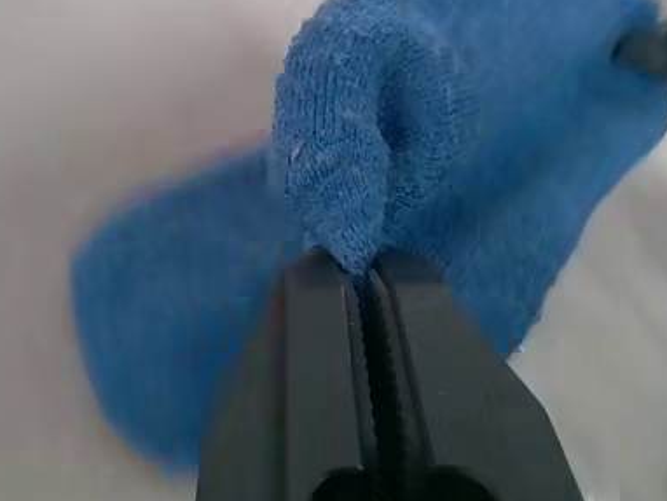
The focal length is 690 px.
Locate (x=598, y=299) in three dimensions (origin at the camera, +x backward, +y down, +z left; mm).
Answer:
(-278, 19, -105)

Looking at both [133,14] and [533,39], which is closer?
[533,39]

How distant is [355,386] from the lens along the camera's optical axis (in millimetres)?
68

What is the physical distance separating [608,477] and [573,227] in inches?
4.35

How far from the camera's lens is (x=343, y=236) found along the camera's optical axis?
3.53 inches

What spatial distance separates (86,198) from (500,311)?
99 mm

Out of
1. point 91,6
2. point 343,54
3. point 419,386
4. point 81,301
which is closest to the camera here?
point 419,386

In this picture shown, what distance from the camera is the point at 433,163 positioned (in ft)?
0.358

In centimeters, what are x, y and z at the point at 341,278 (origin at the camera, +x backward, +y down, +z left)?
(-8.4, 0.3, -0.1)

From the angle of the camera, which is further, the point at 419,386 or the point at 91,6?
the point at 91,6

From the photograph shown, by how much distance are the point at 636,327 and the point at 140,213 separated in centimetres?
21.3

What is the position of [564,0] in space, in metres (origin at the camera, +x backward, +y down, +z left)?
(-0.178, -0.066, -0.061)

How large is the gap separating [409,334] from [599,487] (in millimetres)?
177

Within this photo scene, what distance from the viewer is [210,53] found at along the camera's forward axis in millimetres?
217

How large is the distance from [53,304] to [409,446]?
10.4 cm

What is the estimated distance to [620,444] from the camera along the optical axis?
0.238 m

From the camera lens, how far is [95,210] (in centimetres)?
16.1

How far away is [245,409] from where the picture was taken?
66 millimetres

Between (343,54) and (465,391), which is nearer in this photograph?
(465,391)

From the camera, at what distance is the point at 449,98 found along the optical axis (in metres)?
0.108

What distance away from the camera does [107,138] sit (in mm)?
175

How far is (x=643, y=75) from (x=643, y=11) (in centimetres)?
2.0

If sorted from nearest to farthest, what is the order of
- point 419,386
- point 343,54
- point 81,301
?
1. point 419,386
2. point 343,54
3. point 81,301
